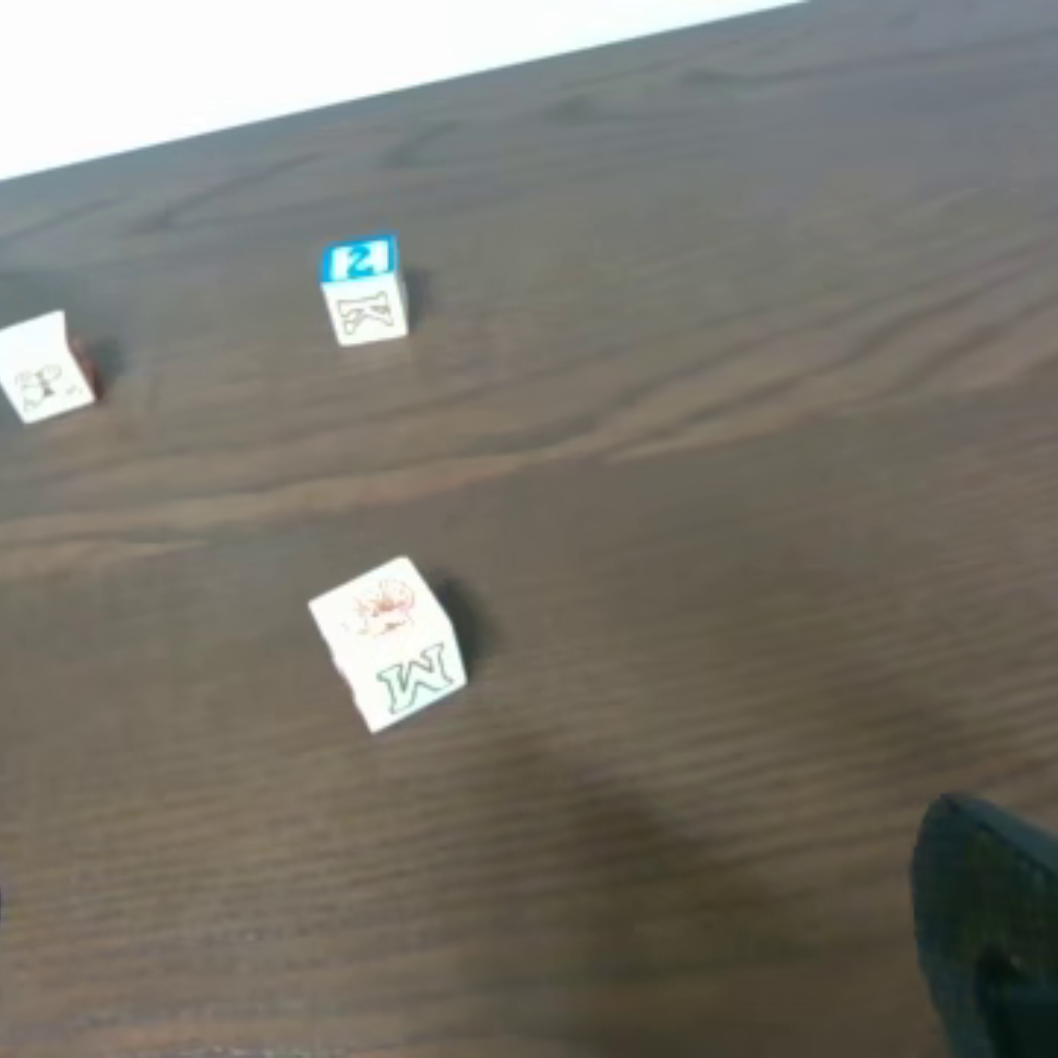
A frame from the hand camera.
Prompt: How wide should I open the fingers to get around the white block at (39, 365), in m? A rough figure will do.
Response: 0.03 m.

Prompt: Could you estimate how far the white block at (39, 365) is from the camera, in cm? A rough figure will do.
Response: 37 cm.

